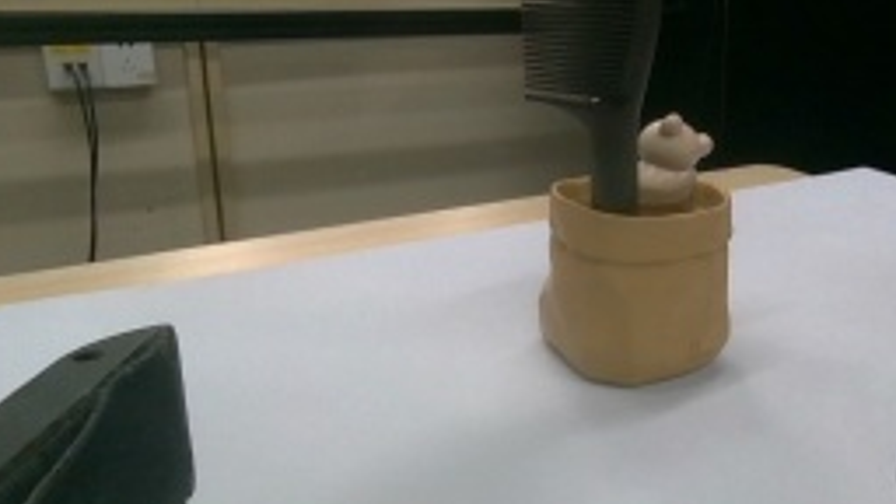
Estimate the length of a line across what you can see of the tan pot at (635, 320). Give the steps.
Real size ≈ 7.5 cm
Opposite edges: (548, 280), (726, 285)
Size in pixels = √((726 − 548)² + (285 − 280)²) = 178 px
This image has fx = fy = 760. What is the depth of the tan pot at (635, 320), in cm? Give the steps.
Distance = focal length × real size ÷ size in pixels = 760 × 7.5 ÷ 178 = 32.0 cm
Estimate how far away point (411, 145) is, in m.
1.676
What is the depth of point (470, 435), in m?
0.291
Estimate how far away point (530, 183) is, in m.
1.878
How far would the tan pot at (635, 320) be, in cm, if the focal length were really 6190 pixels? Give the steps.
Distance = focal length × real size ÷ size in pixels = 6190 × 7.5 ÷ 178 = 260.8 cm
